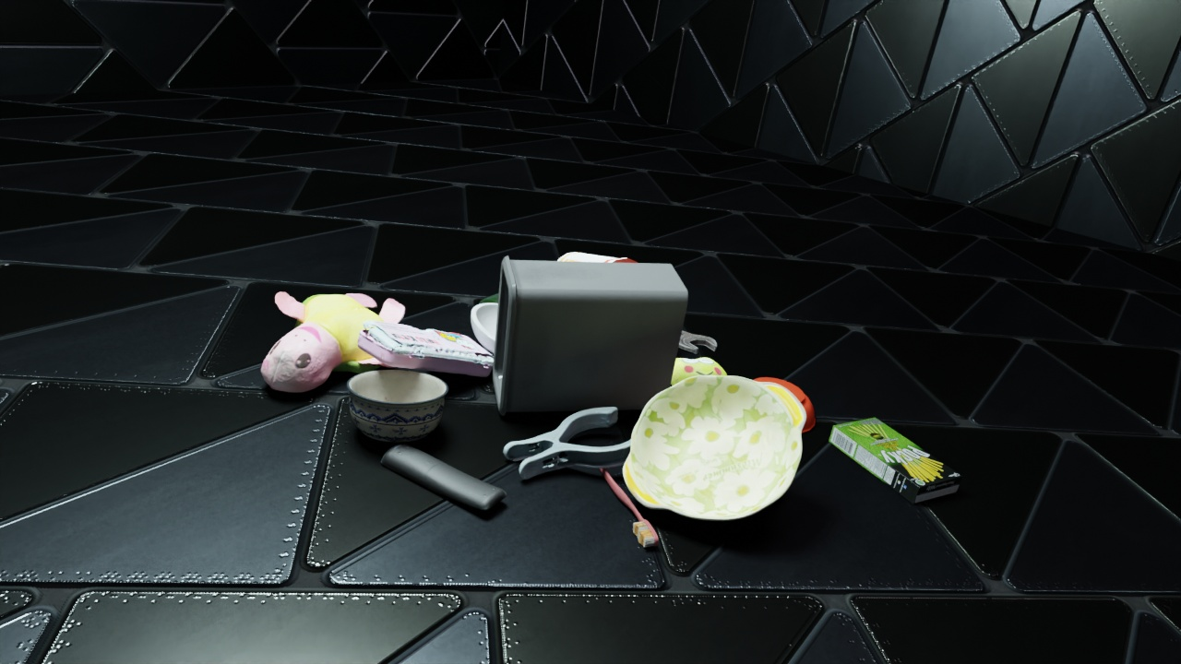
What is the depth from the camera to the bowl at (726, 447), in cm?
96.3
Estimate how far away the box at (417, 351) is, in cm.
109.9
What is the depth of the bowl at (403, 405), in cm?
99.4
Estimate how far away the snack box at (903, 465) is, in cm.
109.8
